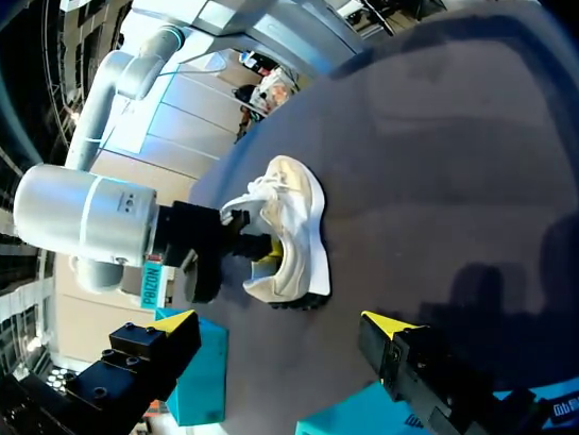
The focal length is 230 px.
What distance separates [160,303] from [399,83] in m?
2.037

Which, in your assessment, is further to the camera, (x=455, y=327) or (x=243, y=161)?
(x=243, y=161)

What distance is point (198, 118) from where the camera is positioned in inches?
95.06

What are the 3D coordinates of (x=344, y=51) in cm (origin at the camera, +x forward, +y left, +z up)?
(69.0, -22.4, 65.6)

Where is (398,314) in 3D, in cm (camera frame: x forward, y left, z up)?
(23.7, -13.8, -11.7)

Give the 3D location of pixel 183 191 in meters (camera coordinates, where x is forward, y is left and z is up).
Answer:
(2.226, 1.141, 0.288)

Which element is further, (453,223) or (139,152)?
(139,152)

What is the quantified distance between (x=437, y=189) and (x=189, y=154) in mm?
2497

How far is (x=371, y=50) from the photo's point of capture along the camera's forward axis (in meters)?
0.387

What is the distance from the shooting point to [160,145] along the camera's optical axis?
6.696 ft

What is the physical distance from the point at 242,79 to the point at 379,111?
3.047m

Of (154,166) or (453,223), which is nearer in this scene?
(453,223)

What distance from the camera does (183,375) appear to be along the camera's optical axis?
39.6cm

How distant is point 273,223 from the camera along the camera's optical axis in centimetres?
31.1

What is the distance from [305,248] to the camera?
1.080 feet

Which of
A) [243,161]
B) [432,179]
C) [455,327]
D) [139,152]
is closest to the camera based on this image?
[455,327]

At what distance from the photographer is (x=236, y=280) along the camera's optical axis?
0.547 m

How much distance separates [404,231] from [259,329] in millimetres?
342

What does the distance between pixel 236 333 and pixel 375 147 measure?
19.79 inches

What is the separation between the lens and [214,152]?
2.561 metres

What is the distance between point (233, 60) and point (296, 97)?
2669mm

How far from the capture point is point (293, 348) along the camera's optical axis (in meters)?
0.344

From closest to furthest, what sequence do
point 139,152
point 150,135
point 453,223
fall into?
point 453,223, point 139,152, point 150,135
